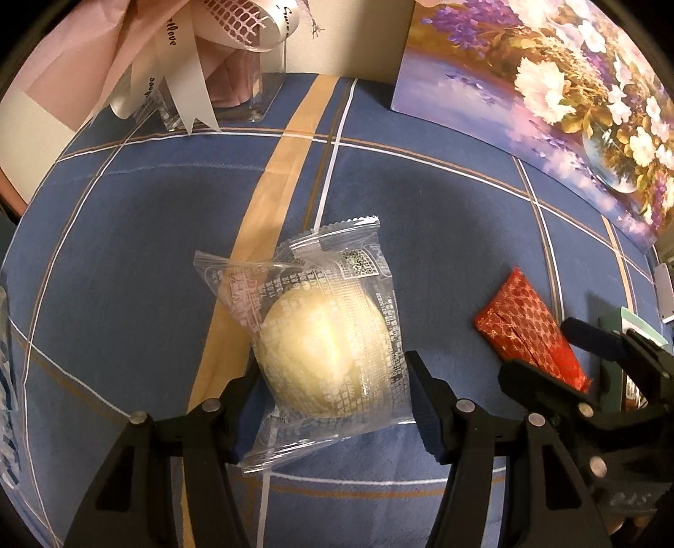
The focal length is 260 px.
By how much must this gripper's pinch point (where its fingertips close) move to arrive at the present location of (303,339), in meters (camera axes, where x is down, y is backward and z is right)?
(-0.019, 0.051, -0.010)

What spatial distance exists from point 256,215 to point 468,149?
0.671 feet

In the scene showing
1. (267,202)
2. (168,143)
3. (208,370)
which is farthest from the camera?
(168,143)

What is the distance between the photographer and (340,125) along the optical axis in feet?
0.624

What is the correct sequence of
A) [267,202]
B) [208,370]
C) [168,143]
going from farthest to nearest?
[168,143] → [267,202] → [208,370]

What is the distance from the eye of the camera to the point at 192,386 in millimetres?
107

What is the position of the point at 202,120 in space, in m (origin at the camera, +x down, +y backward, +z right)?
(-0.122, -0.139, -0.096)

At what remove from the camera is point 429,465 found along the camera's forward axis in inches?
4.07

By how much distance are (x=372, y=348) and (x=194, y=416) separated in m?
0.062

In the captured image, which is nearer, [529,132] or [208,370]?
[208,370]

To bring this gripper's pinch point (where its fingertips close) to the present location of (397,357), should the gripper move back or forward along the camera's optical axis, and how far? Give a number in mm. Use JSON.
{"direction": "back", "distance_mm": 44}

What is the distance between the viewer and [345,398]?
80mm

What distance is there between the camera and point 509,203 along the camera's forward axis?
0.178 m

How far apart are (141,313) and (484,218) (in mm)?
237

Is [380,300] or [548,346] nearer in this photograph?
[380,300]

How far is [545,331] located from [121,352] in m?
0.262

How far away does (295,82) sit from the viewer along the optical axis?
22.3cm

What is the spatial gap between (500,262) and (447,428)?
0.438ft

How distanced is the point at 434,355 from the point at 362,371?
2.46 inches

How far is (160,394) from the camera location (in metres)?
0.103

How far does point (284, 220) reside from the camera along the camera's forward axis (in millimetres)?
147

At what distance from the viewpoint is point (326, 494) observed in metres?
0.095

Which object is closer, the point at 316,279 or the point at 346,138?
the point at 316,279

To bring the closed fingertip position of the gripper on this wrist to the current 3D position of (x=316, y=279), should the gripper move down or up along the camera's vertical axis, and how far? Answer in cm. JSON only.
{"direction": "up", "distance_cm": 3.8}

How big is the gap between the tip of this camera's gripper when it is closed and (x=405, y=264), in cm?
6.4

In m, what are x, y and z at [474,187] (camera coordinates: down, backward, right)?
(-0.083, -0.178, 0.113)

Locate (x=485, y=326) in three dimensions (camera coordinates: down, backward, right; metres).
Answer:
(0.022, -0.132, 0.087)
